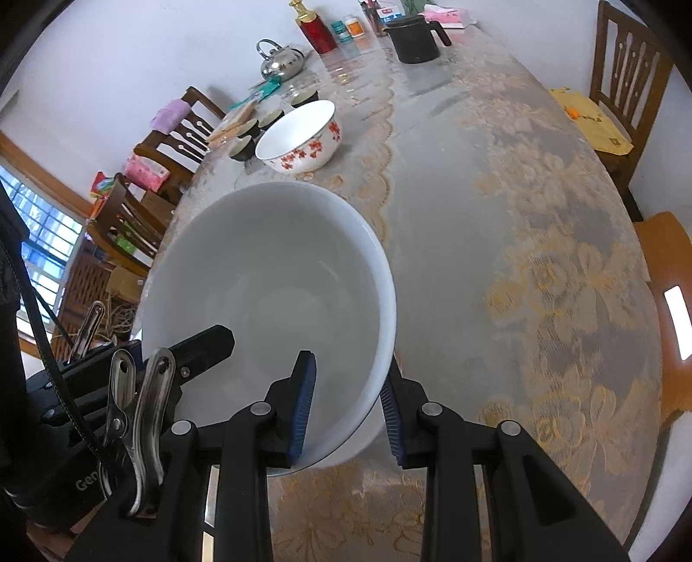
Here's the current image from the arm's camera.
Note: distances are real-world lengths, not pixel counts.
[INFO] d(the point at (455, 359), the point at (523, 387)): 6 cm
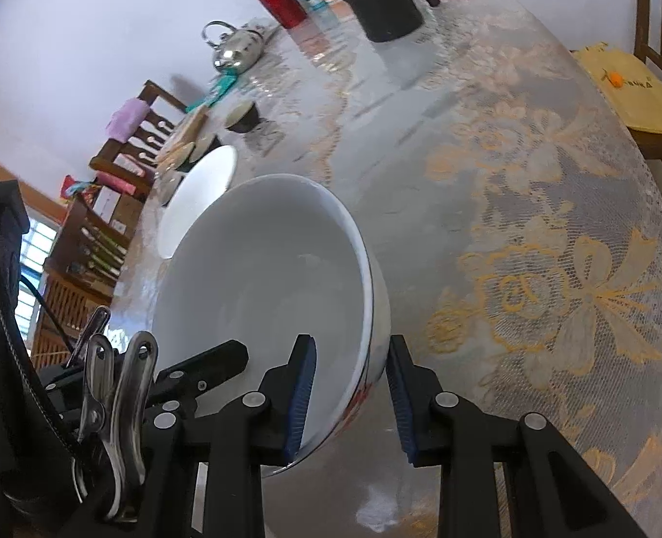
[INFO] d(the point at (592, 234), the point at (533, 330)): 7 cm
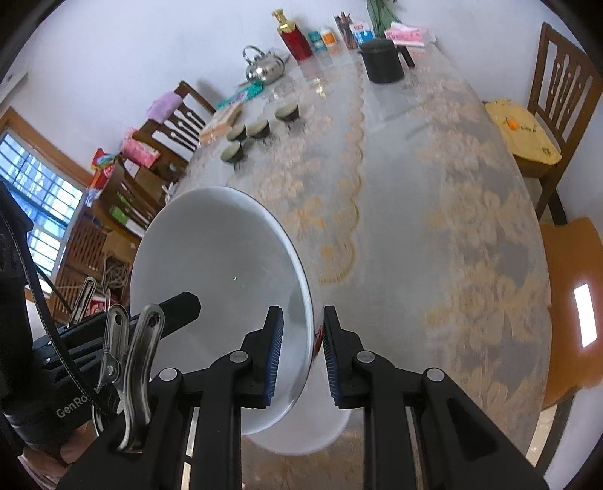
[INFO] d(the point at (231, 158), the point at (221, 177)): 6 cm
